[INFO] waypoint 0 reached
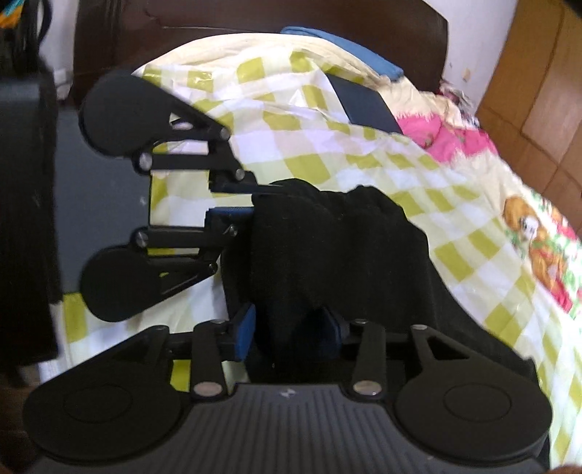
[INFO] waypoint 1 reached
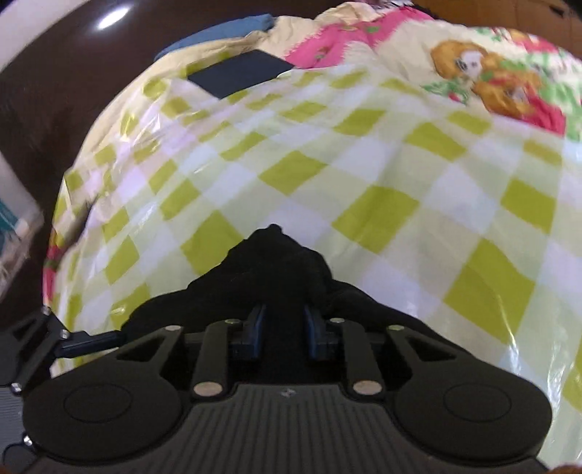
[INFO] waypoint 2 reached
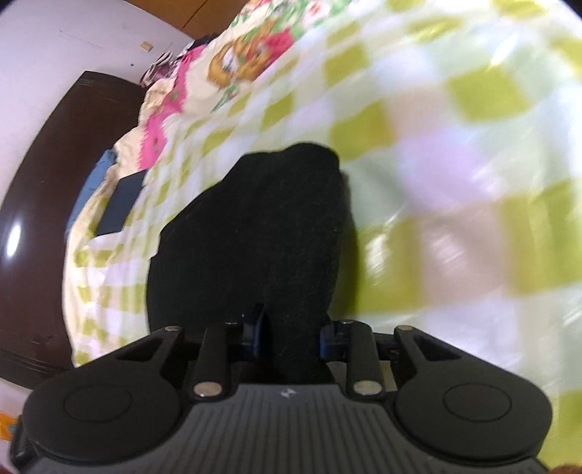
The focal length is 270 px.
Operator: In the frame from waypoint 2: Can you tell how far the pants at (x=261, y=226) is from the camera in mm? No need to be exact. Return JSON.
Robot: {"value_mm": 142}
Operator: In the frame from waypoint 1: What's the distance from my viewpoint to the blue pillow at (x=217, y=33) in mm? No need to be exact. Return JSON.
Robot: {"value_mm": 598}
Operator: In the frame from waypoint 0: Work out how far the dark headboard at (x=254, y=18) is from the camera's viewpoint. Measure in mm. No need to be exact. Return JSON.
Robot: {"value_mm": 575}
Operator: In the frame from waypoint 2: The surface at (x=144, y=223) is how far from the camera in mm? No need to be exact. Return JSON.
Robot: {"value_mm": 541}
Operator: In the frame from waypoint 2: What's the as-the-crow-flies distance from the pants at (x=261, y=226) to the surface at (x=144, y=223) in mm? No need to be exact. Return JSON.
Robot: {"value_mm": 497}
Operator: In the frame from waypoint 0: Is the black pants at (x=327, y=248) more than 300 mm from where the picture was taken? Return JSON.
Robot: {"value": false}
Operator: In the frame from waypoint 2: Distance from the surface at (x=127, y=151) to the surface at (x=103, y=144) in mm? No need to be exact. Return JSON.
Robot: {"value_mm": 318}
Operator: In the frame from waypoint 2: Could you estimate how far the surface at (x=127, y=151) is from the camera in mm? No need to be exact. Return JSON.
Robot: {"value_mm": 847}
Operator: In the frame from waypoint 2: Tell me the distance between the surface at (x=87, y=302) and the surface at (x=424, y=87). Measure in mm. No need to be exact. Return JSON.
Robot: {"value_mm": 903}
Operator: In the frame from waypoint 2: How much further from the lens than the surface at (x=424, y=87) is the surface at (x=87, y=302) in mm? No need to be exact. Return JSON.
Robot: {"value_mm": 480}
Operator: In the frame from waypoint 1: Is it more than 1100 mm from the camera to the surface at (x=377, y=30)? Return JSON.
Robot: {"value": false}
